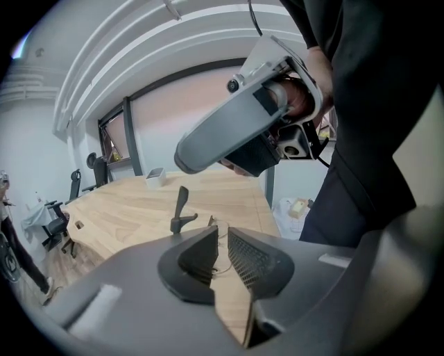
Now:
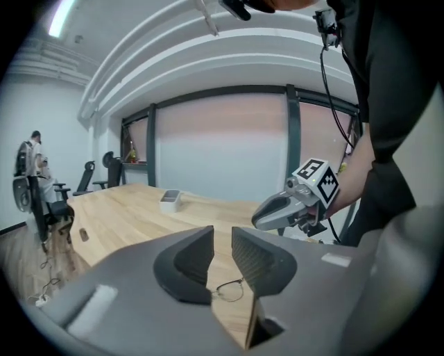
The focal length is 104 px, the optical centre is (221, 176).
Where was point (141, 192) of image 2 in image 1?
[128, 182]
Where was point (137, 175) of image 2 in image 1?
[123, 172]
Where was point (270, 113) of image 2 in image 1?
hidden
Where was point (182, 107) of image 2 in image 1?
[155, 94]
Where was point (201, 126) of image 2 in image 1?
[177, 109]
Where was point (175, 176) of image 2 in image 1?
[160, 163]
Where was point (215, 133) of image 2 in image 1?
[191, 113]
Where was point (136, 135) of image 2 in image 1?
[114, 133]
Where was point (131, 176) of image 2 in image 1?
[117, 174]
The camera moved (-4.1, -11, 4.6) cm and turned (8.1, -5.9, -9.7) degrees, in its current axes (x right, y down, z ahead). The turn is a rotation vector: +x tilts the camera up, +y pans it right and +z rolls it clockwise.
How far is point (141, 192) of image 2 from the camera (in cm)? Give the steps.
Same point in image 1: (128, 182)
Lens distortion: too large to triangulate
Depth by eye ≈ 75.6 cm
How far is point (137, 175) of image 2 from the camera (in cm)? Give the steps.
Same point in image 1: (123, 172)
Lens distortion: too large to triangulate
Depth by eye ≈ 158.9 cm
